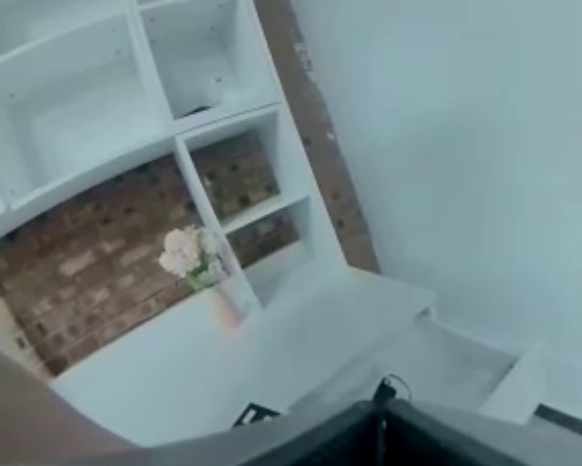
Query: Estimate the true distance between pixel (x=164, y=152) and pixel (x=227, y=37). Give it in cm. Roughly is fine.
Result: 39
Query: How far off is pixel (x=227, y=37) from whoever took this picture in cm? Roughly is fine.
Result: 89
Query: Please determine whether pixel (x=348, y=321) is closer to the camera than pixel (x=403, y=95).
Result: Yes.
